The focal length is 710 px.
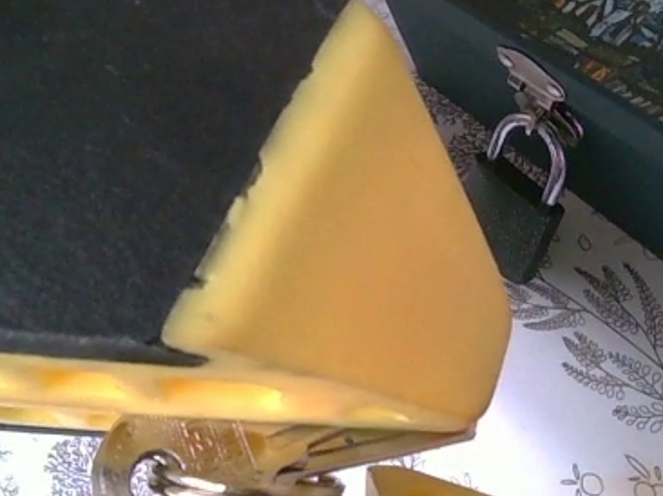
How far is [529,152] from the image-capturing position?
20.5cm

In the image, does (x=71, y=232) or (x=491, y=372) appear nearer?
(x=71, y=232)

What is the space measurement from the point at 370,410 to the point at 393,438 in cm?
1.1

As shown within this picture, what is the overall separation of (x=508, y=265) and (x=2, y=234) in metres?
0.184

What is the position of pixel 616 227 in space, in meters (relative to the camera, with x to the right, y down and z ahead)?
(0.087, -0.006, 0.218)

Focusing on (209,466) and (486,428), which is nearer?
(209,466)

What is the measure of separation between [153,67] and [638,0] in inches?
5.56

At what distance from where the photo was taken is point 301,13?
0.060 m

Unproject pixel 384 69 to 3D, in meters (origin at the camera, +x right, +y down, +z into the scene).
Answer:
(0.005, -0.015, 0.061)

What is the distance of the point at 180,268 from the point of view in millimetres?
51

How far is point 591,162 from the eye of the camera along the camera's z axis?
0.196 metres

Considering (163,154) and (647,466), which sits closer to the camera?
(163,154)

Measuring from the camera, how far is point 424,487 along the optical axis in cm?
8.4

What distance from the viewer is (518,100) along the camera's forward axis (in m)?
0.197

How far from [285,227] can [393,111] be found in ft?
0.050

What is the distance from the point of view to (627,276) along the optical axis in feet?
0.690

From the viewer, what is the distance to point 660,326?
20.1 cm
